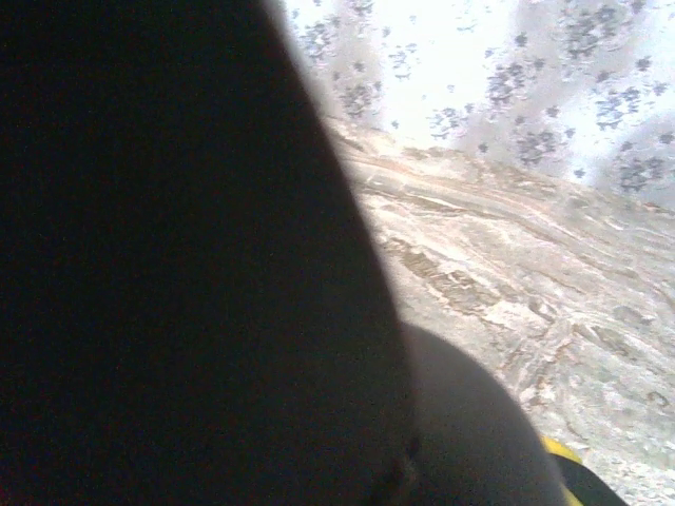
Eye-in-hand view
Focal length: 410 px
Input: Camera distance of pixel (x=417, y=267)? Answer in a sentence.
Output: From the viewpoint of this photo, pixel (x=417, y=267) is 0.400 meters away.
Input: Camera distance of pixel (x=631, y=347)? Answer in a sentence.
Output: From the viewpoint of this photo, pixel (x=631, y=347) is 0.351 meters away.
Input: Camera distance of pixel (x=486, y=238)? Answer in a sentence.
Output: From the viewpoint of this photo, pixel (x=486, y=238) is 0.431 meters away.
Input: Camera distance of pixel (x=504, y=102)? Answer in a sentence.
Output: From the viewpoint of this photo, pixel (x=504, y=102) is 0.471 meters away.
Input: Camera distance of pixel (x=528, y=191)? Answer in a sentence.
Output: From the viewpoint of this photo, pixel (x=528, y=191) is 0.487 meters away.
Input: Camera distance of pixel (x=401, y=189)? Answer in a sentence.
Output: From the viewpoint of this photo, pixel (x=401, y=189) is 0.478 meters away.
